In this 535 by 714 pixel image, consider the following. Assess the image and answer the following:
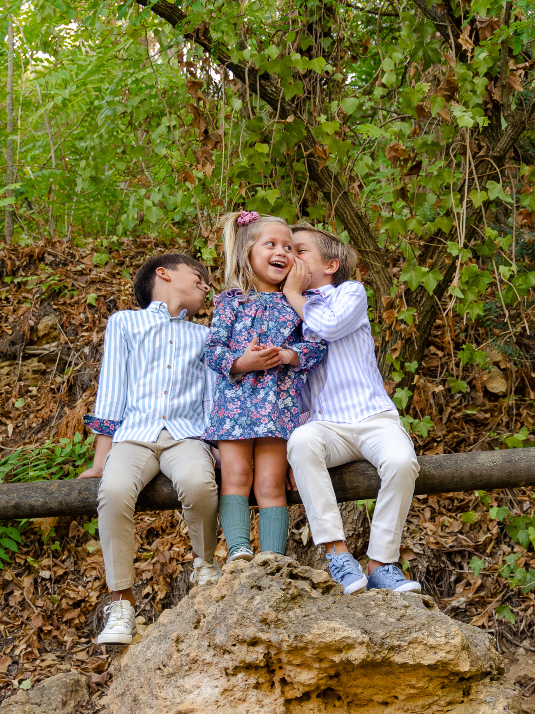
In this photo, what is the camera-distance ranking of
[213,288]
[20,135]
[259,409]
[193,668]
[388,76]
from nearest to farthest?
[193,668]
[259,409]
[388,76]
[213,288]
[20,135]

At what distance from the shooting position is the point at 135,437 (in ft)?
8.25

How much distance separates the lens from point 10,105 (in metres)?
5.34

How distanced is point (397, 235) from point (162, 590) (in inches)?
99.2

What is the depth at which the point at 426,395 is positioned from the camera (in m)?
3.96

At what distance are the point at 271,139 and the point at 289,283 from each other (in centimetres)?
122

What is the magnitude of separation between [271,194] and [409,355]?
128 cm

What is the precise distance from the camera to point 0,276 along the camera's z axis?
509cm

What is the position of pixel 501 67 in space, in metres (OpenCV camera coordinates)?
(1.30, -1.61, 3.32)

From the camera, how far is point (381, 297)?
371cm

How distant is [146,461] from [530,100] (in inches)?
116

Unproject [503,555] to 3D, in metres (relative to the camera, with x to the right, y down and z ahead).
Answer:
(1.43, 1.20, 3.61)

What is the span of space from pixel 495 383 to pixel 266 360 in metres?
2.47

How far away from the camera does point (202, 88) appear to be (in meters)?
3.71

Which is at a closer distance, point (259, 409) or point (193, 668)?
point (193, 668)

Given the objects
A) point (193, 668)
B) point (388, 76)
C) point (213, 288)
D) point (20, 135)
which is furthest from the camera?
point (20, 135)

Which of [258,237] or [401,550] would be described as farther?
[401,550]

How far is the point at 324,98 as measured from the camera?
3.97 m

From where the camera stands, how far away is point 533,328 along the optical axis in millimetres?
4387

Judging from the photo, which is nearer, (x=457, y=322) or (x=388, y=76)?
(x=388, y=76)

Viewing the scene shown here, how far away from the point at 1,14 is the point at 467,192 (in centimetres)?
283

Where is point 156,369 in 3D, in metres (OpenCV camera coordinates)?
(-0.51, 0.06, 2.75)

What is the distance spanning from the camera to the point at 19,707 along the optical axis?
2.91 metres
